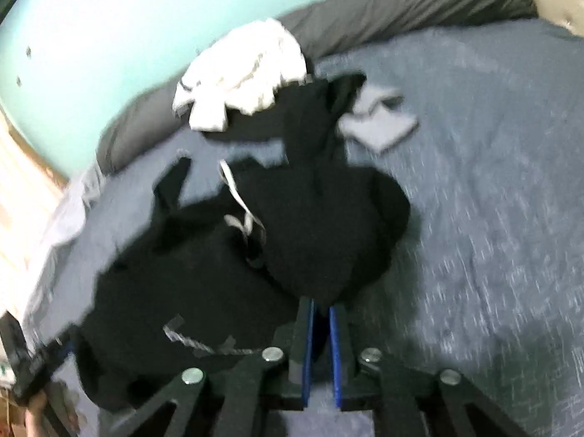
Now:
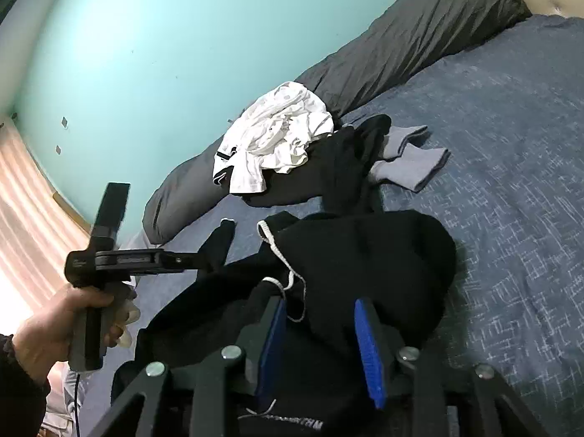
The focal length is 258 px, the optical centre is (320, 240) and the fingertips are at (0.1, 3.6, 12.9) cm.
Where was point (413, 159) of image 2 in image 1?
[382, 122]
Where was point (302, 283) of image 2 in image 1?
[262, 230]
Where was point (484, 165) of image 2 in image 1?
[451, 143]
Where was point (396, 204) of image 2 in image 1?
[359, 161]
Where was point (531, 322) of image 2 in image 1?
[472, 297]
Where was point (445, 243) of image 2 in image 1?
[402, 207]
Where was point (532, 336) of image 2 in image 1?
[471, 309]
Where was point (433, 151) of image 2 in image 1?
[403, 118]
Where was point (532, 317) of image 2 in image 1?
[473, 293]
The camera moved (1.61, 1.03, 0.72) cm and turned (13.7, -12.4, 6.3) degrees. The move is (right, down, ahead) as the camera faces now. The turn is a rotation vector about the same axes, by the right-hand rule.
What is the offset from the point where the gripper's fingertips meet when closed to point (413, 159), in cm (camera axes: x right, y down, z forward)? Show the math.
Same point in image 1: (382, 122)
Lens distortion: too large to triangulate
Depth by eye ~ 30.7 cm
Right of the camera ~ 12.1 cm
Down from the camera ~ -10.5 cm
From the fingertips = (right, down, depth) - fingertips = (12.1, -10.5, 30.7) - (0.1, 3.6, 12.9) = (12.0, -14.1, 17.8) cm
Would closing now pinch that exact spot? no
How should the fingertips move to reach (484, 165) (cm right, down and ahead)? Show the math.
Same point in image 1: (451, 143)
Lens distortion: too large to triangulate
Depth by eye ~ 23.0 cm
Right of the camera ~ 17.8 cm
Down from the camera ~ -8.2 cm
From the fingertips = (right, down, depth) - fingertips = (17.8, -8.2, 23.0) - (0.1, 3.6, 12.9) = (17.7, -11.8, 10.1) cm
Would closing now pinch that exact spot? no
